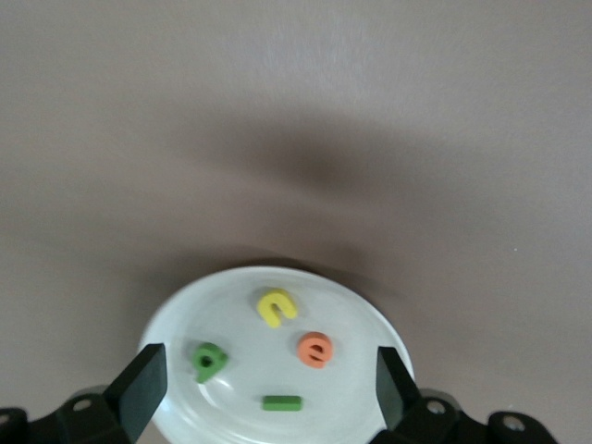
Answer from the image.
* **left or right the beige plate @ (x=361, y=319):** right
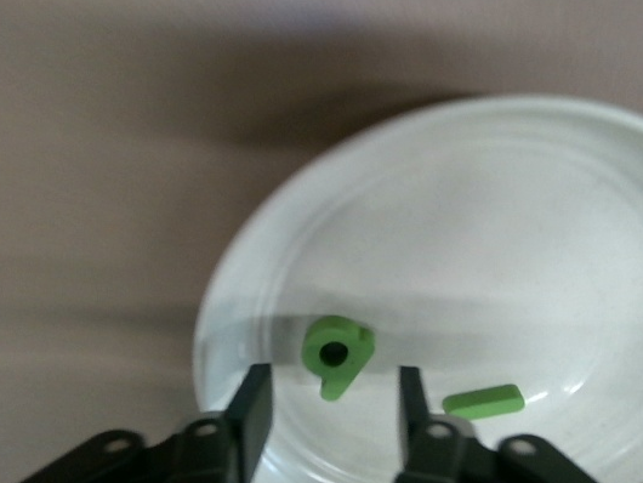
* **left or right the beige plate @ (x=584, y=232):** right
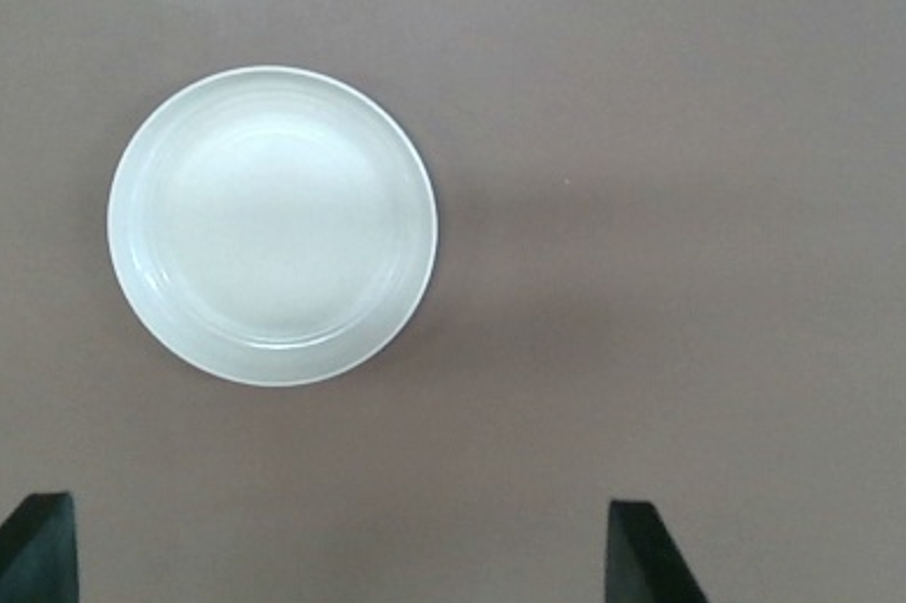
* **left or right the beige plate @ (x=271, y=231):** left
